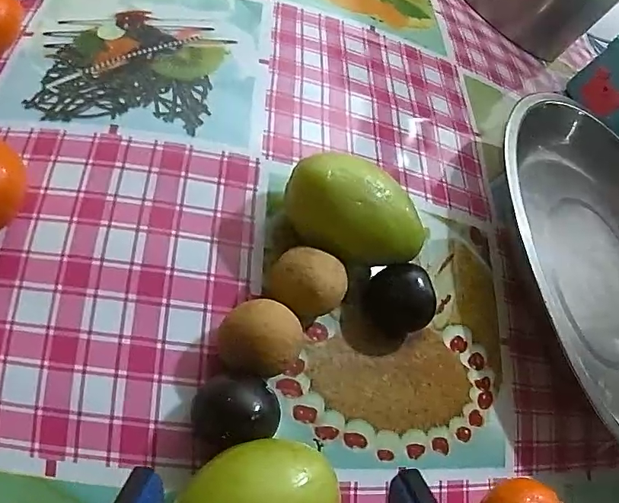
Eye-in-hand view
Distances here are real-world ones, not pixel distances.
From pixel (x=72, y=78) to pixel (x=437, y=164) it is 17.9 centimeters.
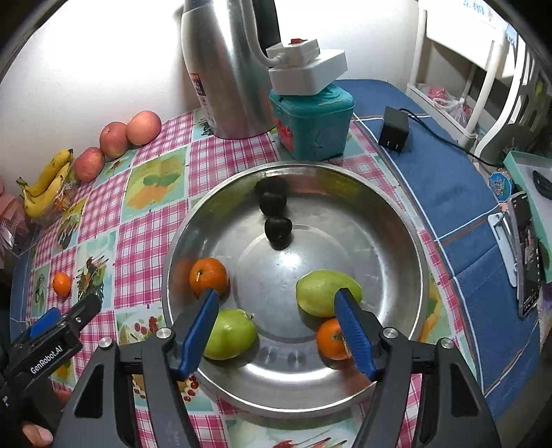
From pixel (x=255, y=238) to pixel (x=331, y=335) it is 12.0 centimeters.
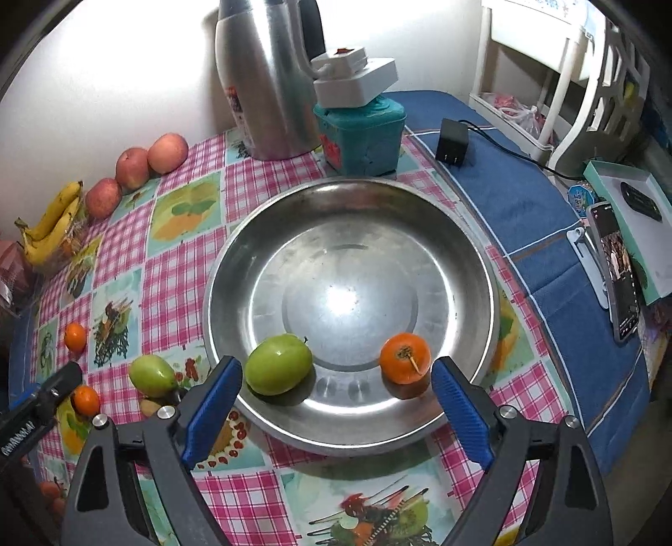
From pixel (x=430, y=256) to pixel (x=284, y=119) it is 23.5 centimeters.
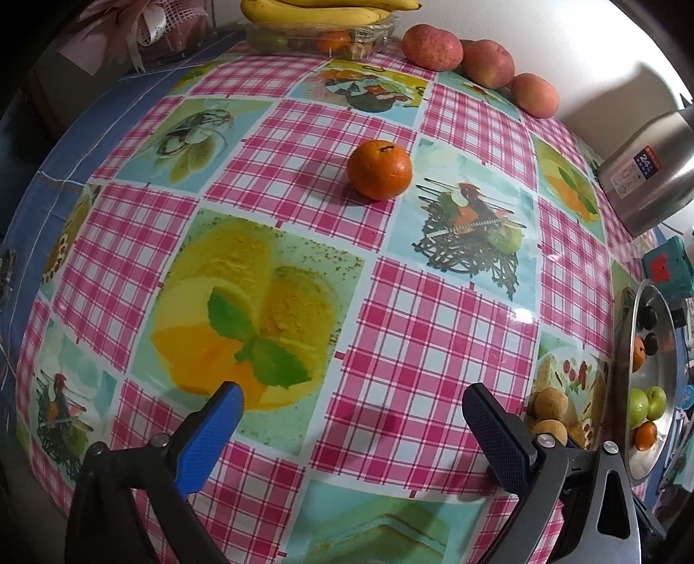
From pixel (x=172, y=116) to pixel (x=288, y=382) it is 27.5 centimeters.
